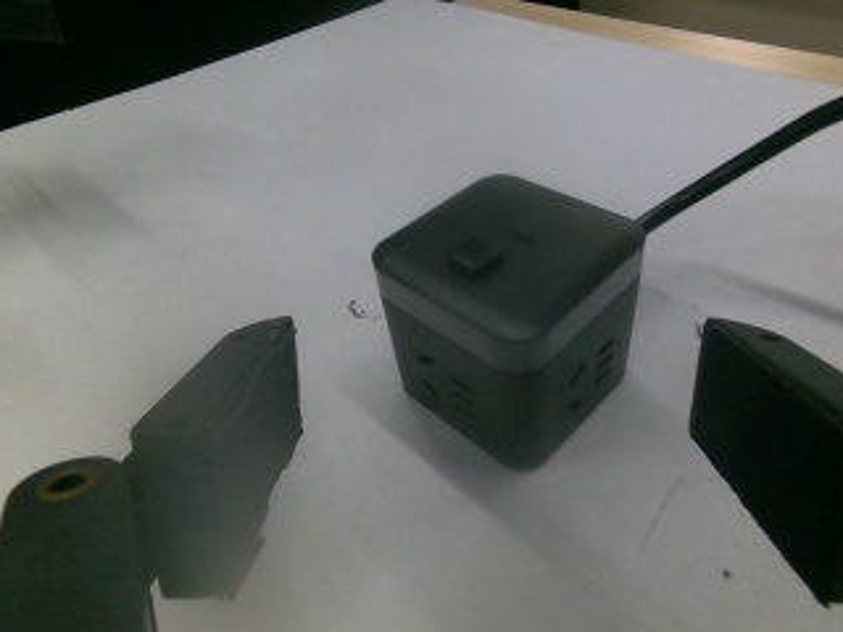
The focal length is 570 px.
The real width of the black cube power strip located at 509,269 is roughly 8.2 cm.
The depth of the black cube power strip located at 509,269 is 14.9 cm.
